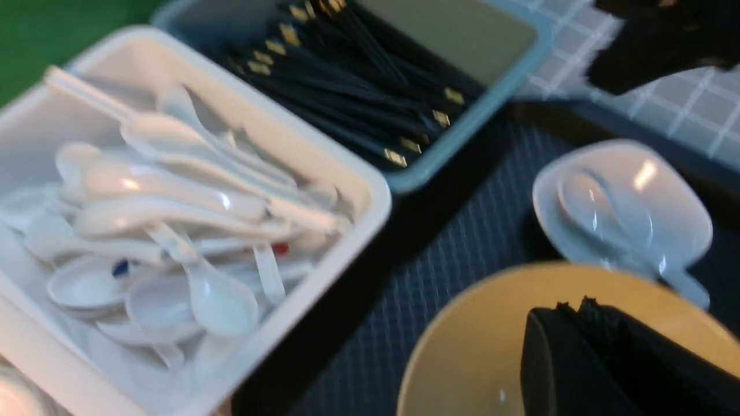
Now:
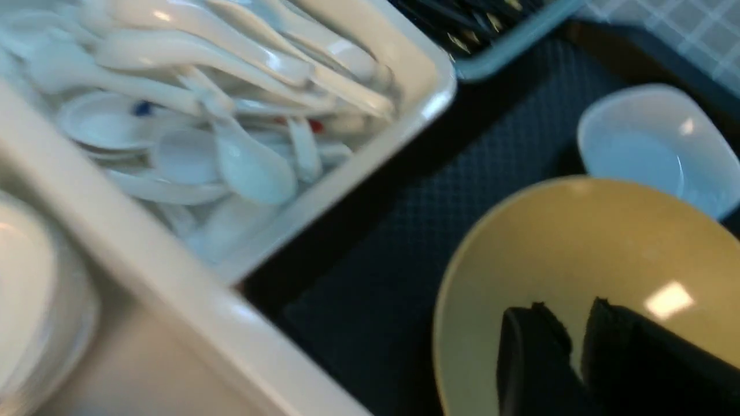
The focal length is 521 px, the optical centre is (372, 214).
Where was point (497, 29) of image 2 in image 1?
[444, 125]
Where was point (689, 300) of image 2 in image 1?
hidden
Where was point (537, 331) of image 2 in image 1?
on the gripper
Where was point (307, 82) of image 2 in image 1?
[265, 213]
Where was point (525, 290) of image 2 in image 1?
[498, 378]
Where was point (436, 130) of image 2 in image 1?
[399, 228]
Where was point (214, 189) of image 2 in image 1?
[190, 328]
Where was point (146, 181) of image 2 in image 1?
[131, 329]
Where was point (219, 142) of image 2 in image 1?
[190, 283]
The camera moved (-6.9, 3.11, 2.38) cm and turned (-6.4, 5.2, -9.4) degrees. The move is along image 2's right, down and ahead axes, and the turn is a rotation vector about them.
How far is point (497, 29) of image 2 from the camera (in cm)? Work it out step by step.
Match in image 1: (444, 125)
Lens distortion: small
Corrected for the turn = (444, 125) rotated by (6.4, -5.2, 9.4) degrees = (416, 75)
Disparity in x = 416 - 497 = -81 px
Pixels from centre = 416 - 372 = 44 px
Depth = (focal length · move right - pixels from centre · move ahead) / disparity = (521 · (-6.9) - 44 · 2.38) / (-81) = (-3594.9 - 104.72) / (-81) = -3699.62 / (-81) = 45.7 cm
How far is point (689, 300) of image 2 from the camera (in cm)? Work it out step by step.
Match in image 1: hidden, so can't triangulate
Depth by eye ≈ 35.9 cm
